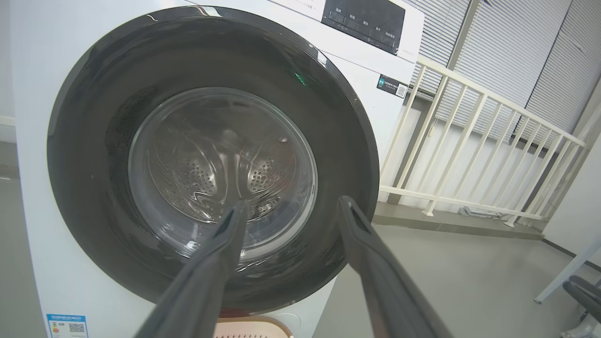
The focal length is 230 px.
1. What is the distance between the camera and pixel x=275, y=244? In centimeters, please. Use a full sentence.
Pixel x=275, y=244 lies at roughly 46.9 centimeters from the camera.
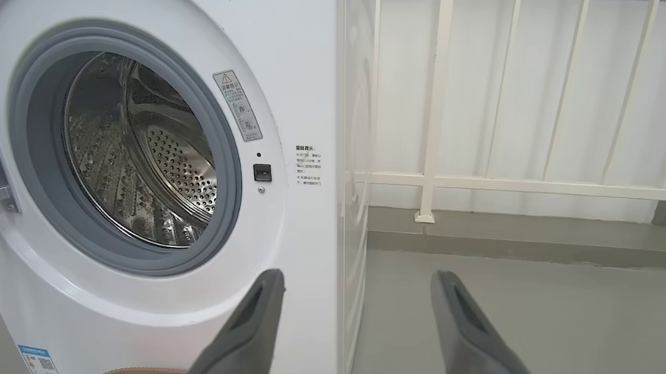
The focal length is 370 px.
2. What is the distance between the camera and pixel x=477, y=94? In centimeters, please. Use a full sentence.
Pixel x=477, y=94 lies at roughly 135.8 centimeters from the camera.
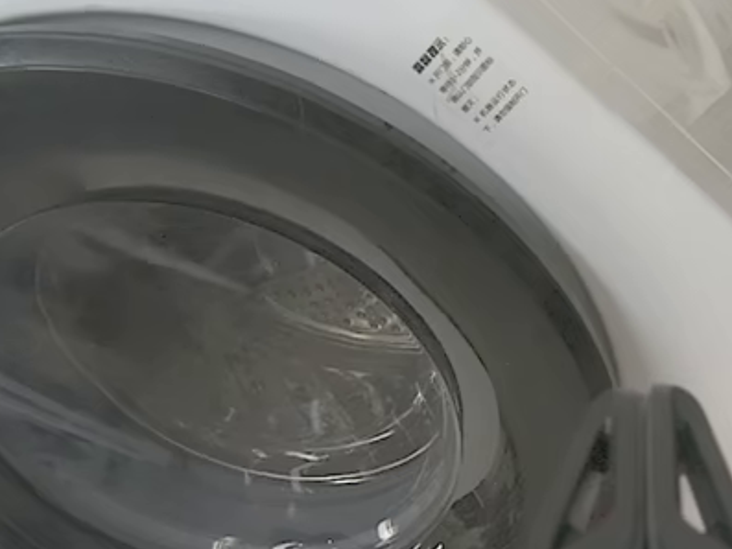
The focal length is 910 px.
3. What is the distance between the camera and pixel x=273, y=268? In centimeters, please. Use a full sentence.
Pixel x=273, y=268 lies at roughly 52.2 centimeters from the camera.
